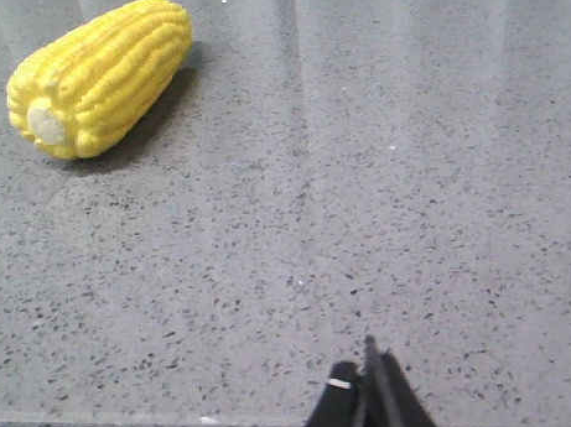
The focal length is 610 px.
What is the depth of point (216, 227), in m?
0.246
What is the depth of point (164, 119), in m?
0.331
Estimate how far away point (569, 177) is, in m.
0.271
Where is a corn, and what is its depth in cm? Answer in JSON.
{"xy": [78, 93], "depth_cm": 26.6}
